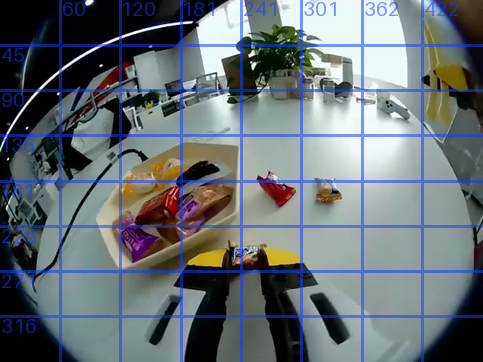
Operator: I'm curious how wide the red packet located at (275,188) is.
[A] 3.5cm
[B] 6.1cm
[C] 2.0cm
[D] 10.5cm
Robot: C
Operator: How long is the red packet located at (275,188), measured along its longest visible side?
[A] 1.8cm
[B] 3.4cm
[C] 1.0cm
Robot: B
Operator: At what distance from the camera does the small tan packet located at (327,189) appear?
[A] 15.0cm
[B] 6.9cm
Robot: A
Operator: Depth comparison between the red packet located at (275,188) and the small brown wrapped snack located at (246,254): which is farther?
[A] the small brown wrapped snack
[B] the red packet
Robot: B
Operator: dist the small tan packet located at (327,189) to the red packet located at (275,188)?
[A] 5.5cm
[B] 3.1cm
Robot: A
